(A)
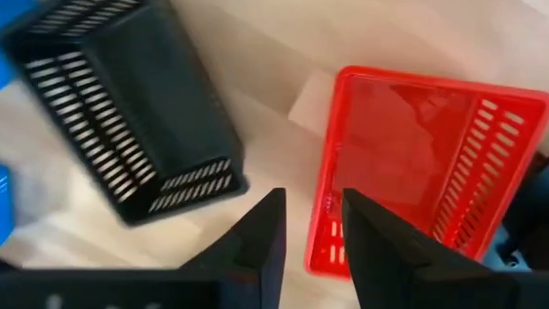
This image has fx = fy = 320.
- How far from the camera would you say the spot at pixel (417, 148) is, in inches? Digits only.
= 9
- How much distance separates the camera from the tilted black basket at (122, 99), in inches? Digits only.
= 10
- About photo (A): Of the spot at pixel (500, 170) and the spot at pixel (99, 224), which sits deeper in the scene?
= spot at pixel (99, 224)
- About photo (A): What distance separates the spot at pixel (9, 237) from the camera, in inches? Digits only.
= 14
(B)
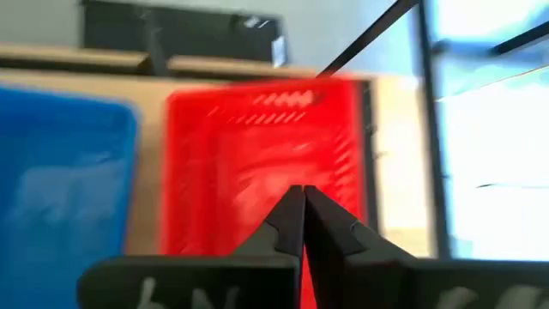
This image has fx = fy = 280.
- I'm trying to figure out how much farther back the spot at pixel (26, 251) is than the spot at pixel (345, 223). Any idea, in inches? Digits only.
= 6
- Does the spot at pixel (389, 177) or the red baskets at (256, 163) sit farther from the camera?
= spot at pixel (389, 177)
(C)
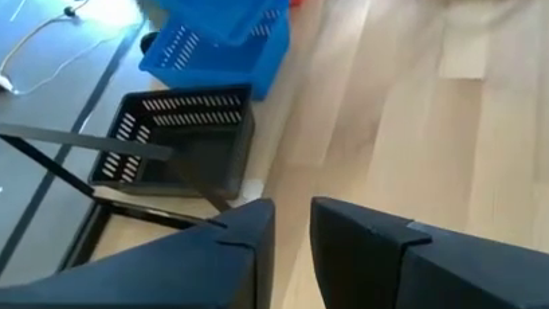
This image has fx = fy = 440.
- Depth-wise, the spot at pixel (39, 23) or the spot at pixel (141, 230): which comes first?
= spot at pixel (141, 230)
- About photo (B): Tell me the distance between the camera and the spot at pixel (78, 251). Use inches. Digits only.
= 9
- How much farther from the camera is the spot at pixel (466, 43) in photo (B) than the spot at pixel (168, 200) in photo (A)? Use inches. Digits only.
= 44
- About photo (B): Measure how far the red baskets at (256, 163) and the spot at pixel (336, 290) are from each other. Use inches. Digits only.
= 6
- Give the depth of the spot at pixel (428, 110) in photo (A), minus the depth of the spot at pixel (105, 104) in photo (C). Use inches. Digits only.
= -71
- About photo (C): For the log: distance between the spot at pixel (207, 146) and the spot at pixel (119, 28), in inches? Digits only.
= 84
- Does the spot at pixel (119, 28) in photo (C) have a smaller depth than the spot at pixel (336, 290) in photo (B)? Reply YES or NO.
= NO
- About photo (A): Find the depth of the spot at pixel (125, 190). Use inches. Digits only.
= 10
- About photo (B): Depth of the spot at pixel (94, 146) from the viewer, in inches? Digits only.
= 9
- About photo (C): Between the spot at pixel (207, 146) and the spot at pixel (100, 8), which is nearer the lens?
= spot at pixel (207, 146)
